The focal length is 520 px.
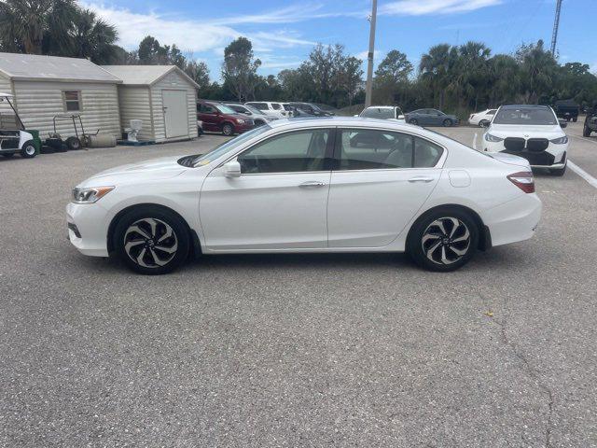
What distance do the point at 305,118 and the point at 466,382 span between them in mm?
3205

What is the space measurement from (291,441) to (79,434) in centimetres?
112

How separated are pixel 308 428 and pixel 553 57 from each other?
2127 inches

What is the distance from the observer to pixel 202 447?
2.66 meters

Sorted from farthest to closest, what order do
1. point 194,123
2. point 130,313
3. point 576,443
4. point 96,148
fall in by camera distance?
point 194,123, point 96,148, point 130,313, point 576,443

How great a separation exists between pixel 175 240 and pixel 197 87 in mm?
19499

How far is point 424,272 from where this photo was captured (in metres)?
5.21

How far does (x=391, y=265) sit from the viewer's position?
543cm

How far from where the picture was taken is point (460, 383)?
10.6 ft

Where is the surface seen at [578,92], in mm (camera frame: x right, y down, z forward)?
(33311, -15575, 61688)

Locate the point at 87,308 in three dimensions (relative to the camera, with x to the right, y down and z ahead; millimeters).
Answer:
(-1754, 701, 4309)

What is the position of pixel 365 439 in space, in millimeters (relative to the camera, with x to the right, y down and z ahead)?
(350, 1127, 2721)

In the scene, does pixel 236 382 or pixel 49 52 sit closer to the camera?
pixel 236 382

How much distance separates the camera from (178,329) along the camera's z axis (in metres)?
3.94

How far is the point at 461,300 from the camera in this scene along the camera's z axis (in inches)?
179

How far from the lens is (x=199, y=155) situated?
229 inches

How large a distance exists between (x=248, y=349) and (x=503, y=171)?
3.17 meters

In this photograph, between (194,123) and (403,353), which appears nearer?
(403,353)

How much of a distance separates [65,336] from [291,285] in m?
1.96

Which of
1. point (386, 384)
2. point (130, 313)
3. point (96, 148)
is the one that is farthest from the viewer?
point (96, 148)

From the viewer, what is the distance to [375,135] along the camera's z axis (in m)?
5.15

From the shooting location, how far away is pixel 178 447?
104 inches

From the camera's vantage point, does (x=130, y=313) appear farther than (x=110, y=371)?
Yes
